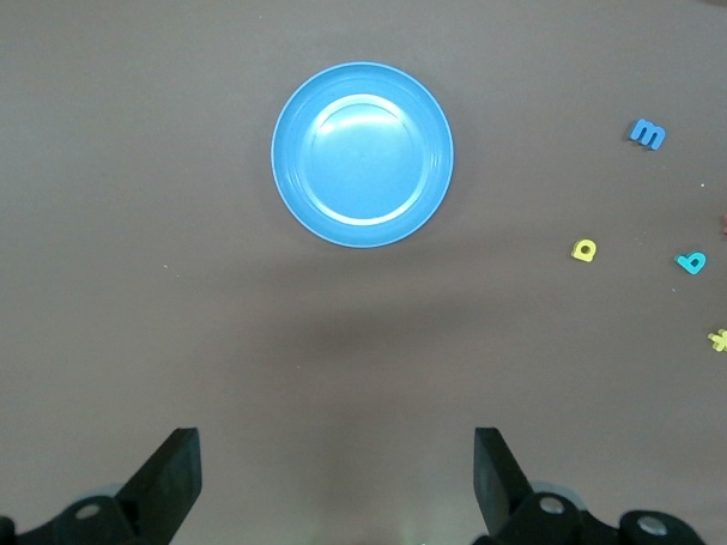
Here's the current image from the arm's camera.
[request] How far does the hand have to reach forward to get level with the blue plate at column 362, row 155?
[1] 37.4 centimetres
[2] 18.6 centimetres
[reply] 1
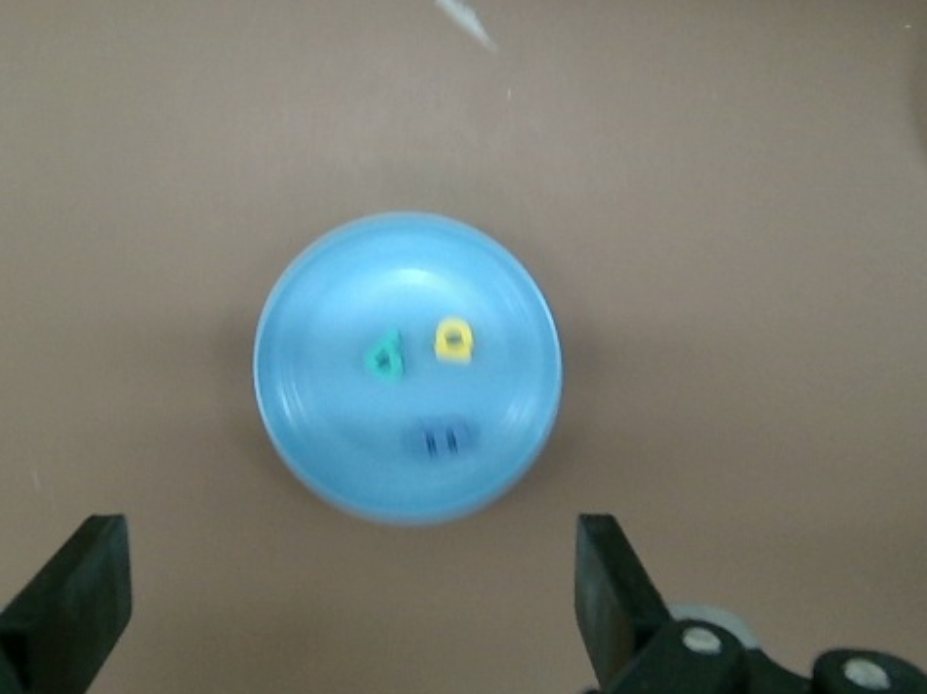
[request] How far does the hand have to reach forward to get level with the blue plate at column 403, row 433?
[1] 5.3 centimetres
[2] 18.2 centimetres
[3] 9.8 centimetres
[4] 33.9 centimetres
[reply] 4
